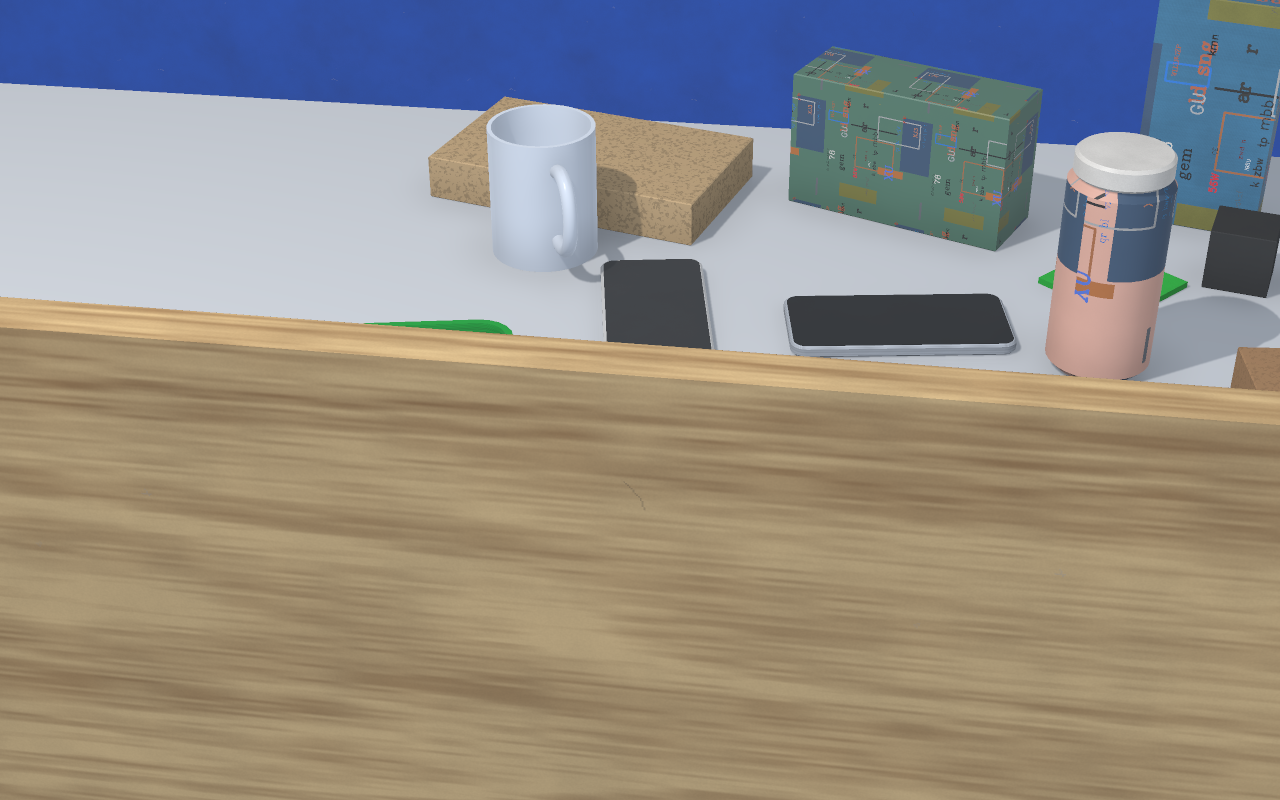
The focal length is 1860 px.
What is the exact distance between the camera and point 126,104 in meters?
1.574

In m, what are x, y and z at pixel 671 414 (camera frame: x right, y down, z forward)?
(0.010, 0.005, 0.595)

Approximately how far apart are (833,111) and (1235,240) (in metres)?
0.297

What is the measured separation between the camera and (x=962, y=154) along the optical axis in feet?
4.307

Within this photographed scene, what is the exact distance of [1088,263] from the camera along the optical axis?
3.730ft

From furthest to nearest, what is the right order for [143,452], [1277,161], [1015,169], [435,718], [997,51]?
[997,51], [1277,161], [1015,169], [435,718], [143,452]

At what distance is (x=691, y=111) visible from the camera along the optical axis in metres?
1.695

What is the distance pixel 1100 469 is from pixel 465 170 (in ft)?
2.883

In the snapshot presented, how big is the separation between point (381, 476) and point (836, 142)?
2.629ft

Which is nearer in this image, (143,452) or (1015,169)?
(143,452)

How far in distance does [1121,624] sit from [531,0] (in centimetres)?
116.5

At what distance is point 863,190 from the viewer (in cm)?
136.9

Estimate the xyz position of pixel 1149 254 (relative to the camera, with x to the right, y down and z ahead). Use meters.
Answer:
(0.310, -0.089, 1.129)

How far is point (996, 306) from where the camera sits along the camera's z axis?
4.102 feet

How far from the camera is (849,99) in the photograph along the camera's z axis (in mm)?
1340

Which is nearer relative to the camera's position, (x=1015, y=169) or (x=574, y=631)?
(x=574, y=631)

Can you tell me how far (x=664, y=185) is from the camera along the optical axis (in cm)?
135.5
